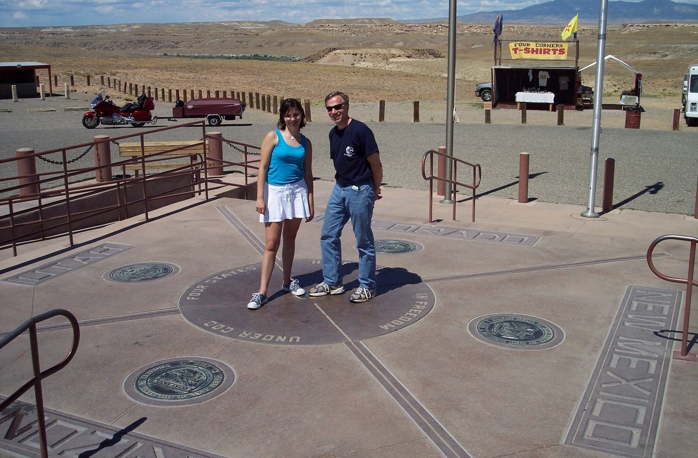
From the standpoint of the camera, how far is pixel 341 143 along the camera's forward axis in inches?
232

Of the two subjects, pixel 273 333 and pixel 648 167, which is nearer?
pixel 273 333

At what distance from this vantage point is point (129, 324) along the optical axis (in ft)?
19.0

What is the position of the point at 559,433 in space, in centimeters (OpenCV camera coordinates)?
(129, 125, 409)

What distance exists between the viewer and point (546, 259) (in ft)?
25.2

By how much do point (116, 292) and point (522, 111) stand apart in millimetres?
21089

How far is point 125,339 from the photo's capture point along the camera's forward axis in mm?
5473

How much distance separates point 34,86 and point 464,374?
1468 inches

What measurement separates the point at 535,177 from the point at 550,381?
9.75m

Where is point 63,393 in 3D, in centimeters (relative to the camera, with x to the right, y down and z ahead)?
(-195, 112, 456)

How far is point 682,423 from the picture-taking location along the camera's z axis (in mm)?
4176

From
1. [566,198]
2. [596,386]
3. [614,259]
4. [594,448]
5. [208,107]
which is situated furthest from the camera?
[208,107]

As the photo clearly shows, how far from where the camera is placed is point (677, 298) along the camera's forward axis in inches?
253

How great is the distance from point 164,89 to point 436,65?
34658 mm

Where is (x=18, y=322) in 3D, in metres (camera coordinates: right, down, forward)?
(-2.87, 0.81, 5.82)

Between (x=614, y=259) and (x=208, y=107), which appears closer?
(x=614, y=259)

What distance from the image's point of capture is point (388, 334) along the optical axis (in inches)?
219

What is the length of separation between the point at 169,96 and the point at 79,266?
2769 centimetres

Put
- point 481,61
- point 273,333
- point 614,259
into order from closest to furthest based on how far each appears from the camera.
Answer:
point 273,333
point 614,259
point 481,61

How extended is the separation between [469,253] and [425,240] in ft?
2.51

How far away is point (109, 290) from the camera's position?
6.63m

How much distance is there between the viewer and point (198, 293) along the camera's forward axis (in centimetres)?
652

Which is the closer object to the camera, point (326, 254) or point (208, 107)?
point (326, 254)
